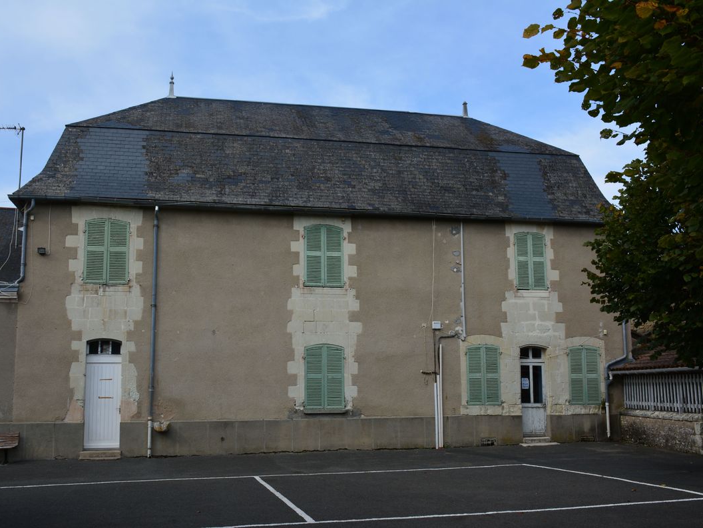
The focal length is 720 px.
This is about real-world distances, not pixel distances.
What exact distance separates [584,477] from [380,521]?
13.2ft

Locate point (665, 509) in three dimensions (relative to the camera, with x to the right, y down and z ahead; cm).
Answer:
(329, 256, 765)

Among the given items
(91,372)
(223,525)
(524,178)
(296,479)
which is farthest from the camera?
(524,178)

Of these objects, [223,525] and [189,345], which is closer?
[223,525]

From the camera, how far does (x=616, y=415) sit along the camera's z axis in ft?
49.9

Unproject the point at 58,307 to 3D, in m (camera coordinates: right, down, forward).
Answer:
(-5.36, 0.78, 13.14)

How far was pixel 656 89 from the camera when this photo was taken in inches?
186

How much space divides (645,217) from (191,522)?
7.91 m

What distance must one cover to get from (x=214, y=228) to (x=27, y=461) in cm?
530

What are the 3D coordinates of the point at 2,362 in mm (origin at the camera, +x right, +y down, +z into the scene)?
(-6171, 1735, 12699)

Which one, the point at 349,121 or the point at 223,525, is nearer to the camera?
the point at 223,525

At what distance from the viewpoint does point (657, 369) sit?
13.8 meters

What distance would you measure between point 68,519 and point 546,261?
11.0 meters

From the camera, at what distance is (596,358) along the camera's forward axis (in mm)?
15343

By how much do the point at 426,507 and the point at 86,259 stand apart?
8.45 meters

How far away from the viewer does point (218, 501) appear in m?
8.19

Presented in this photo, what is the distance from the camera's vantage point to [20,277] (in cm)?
1300

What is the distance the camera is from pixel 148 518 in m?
7.31

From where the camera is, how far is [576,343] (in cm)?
1526

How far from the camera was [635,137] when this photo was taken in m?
5.68

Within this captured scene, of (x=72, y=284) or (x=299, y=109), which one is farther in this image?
(x=299, y=109)

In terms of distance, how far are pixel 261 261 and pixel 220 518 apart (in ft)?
24.1

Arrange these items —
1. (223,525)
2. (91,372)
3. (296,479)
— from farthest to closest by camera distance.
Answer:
(91,372)
(296,479)
(223,525)
